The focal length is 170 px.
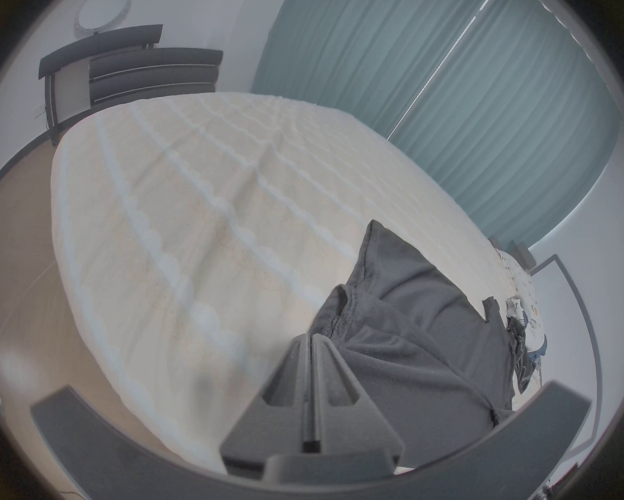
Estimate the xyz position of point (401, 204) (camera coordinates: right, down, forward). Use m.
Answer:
(0.218, -0.111, 0.388)

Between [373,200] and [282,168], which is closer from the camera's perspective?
[282,168]

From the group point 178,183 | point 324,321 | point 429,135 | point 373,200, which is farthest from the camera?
point 429,135

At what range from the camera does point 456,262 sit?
369 millimetres

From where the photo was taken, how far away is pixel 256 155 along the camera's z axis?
0.244 metres

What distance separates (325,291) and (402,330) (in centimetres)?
8.7

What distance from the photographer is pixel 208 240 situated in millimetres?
142

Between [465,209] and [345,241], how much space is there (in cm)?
169.3

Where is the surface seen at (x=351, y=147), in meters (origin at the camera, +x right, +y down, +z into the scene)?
(0.121, -0.312, 0.479)

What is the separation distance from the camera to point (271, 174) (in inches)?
9.25

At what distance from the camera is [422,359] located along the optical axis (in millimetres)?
144

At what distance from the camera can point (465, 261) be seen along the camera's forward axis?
40.9cm

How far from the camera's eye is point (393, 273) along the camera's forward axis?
0.667 feet

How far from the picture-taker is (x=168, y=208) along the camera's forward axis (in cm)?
13.7

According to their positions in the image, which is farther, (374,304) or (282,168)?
(282,168)

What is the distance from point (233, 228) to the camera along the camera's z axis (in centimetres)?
16.1

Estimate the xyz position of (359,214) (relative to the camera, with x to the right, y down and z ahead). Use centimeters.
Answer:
(7.7, -5.8, 27.4)

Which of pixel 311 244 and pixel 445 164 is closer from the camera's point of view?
pixel 311 244

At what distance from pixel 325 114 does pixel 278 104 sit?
258 millimetres

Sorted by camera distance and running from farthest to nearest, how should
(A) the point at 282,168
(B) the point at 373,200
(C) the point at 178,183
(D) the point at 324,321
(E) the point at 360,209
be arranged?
(B) the point at 373,200 > (E) the point at 360,209 > (A) the point at 282,168 > (C) the point at 178,183 > (D) the point at 324,321

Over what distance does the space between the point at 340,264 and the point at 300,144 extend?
0.284 metres

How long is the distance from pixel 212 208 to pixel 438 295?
320mm

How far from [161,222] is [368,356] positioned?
217 millimetres
